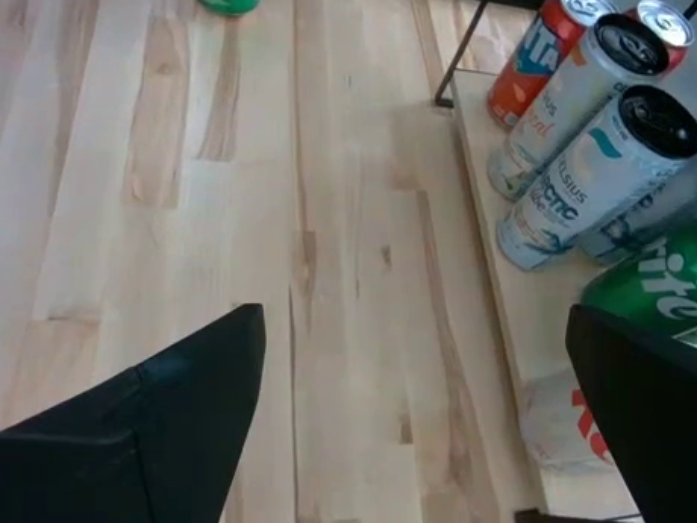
**Question:** left/right + up/down from the tool axis to the black-topped can @ x=617, y=59
Use mm. Use a full sentence.
**Answer:** Along its own axes, the gripper should go toward the black-topped can @ x=617, y=59 by 136 mm to the right and 58 mm up.

**Question:** Looking down the gripper's axis, how far ahead of the tips is the red soda can @ x=653, y=12? Use mm. Use a full sentence.
**Answer:** The axial distance from the jaws to the red soda can @ x=653, y=12 is 345 mm.

**Question:** how much do we translate the arm in the plane normal to the approach direction to target the red soda can @ x=653, y=12
Use mm. Use a full sentence.
**Answer:** Getting the TCP in line with the red soda can @ x=653, y=12 takes 210 mm to the right and 95 mm up.

**Question:** How much reach is still needed along the approach axis to get level with the black-topped can @ x=617, y=59? Use mm. Use a full sentence.
**Answer:** The black-topped can @ x=617, y=59 lies ahead of the gripper tips, along the gripper axis, by 232 mm.

